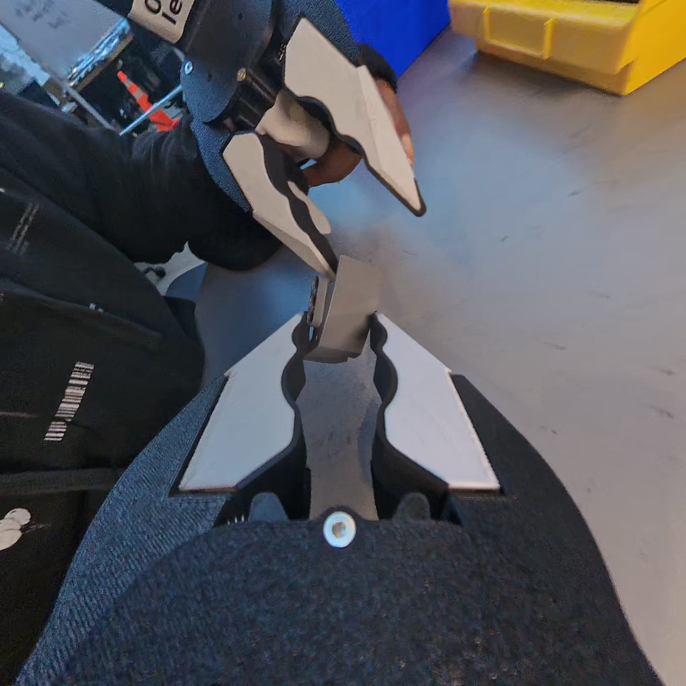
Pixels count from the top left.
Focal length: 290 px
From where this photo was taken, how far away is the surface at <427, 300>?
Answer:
8.1 inches
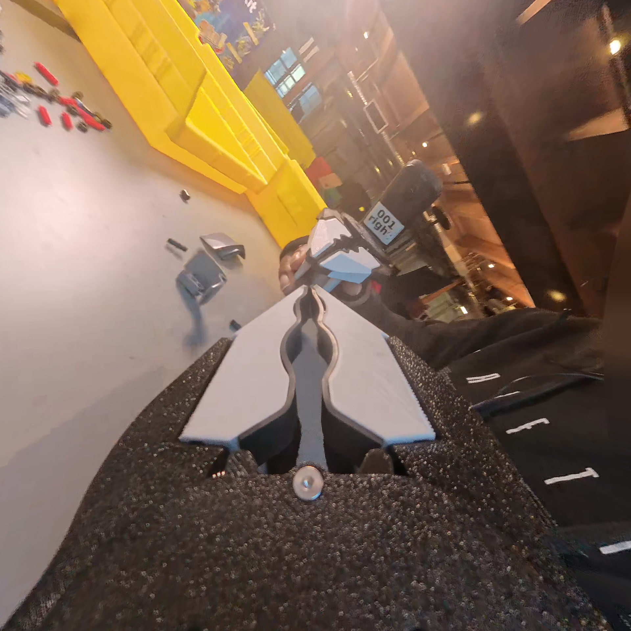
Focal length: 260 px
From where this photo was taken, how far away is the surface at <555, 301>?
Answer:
165.1 inches
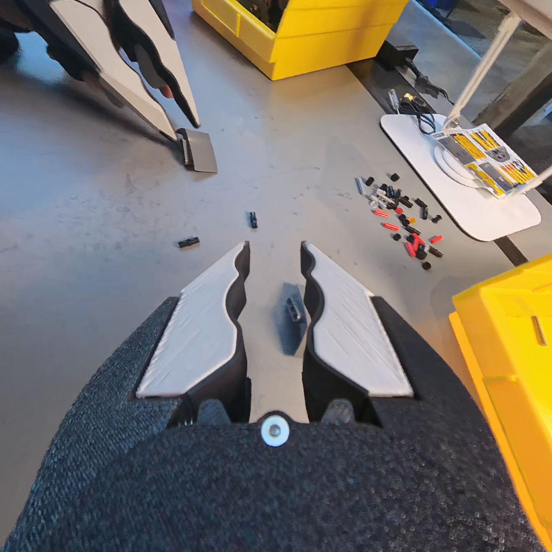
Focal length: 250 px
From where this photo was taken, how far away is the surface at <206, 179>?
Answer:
9.3 inches
